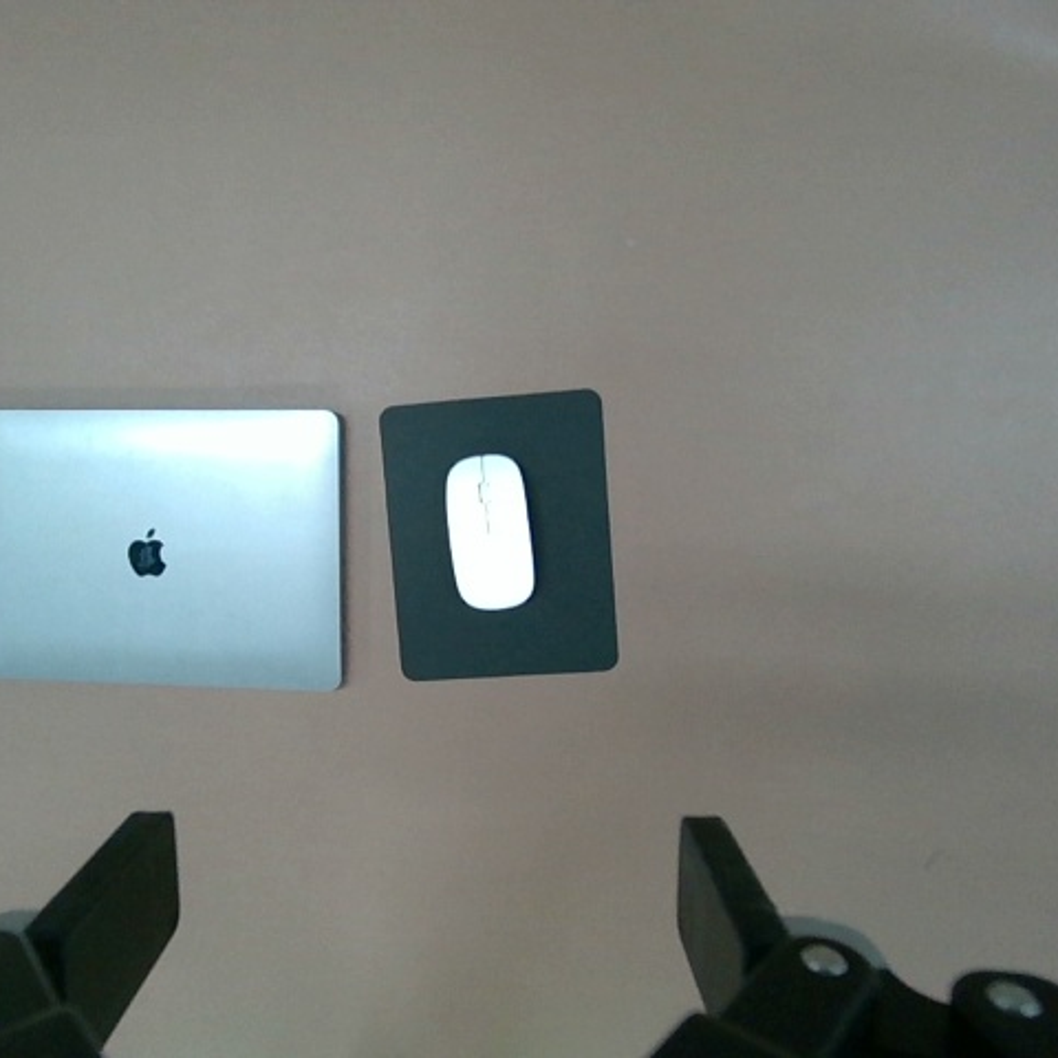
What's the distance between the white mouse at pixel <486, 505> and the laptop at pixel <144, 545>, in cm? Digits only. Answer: 26.6
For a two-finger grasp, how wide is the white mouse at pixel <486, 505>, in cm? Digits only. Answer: 5.5
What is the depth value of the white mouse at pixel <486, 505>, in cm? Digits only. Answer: 61.4
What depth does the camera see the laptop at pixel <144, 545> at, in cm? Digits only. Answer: 65.3
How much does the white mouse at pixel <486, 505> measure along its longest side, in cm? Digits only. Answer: 11.4
